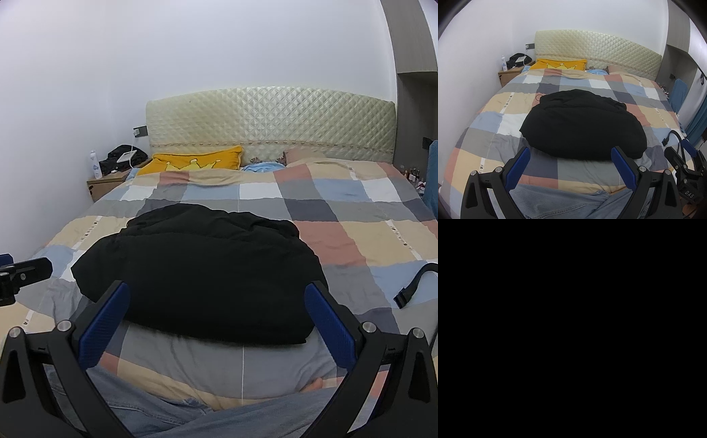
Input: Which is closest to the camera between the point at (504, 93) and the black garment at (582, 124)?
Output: The black garment at (582, 124)
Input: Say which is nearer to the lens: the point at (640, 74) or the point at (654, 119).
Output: The point at (654, 119)
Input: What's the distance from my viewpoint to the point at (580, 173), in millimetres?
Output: Around 352 mm
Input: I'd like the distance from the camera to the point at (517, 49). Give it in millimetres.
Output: Around 1219 mm
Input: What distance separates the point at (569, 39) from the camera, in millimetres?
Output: Around 1002 mm
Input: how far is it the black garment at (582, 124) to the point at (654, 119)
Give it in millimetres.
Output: Around 672 mm
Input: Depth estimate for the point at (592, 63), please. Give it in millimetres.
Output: Around 1164 mm
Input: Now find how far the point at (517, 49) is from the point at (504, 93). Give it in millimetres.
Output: Around 1066 mm
